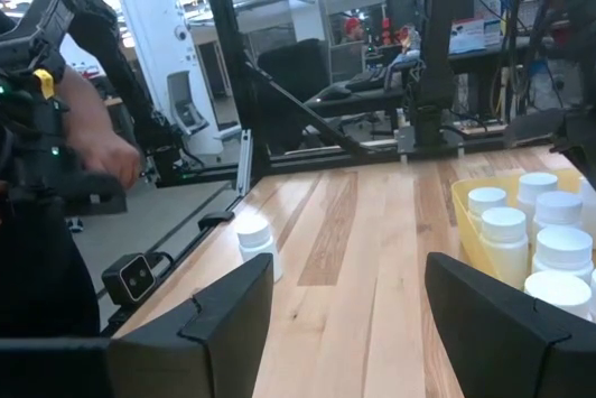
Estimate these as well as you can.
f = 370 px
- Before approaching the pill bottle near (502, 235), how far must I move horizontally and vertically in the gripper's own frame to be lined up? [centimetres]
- right by 14.8 cm, down by 7.9 cm
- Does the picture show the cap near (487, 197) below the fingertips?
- no
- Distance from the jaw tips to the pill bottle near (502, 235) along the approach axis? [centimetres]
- about 18.6 cm
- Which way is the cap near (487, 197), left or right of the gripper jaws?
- right
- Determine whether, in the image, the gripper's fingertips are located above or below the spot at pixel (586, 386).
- above
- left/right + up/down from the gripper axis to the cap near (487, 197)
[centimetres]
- right by 15.7 cm, down by 6.4 cm
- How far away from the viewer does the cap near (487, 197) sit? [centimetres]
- about 35.7 cm
